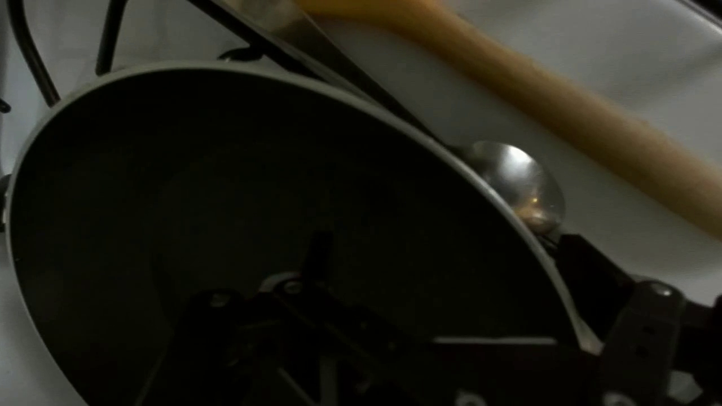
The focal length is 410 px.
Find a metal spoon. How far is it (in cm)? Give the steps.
Pixel: (512, 172)
Edges: (480, 141), (561, 223)
Apparent size = √((561 - 480)² + (223 - 141)²) = 115 px
Real size ≈ 5.3 cm
Distance = focal length × real size / apparent size = 410 × 5.3 / 115 = 18.9 cm
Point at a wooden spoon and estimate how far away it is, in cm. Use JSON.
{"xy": [617, 140], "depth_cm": 16.2}
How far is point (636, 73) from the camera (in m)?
0.160
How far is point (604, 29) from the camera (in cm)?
15.8
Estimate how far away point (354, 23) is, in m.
0.183
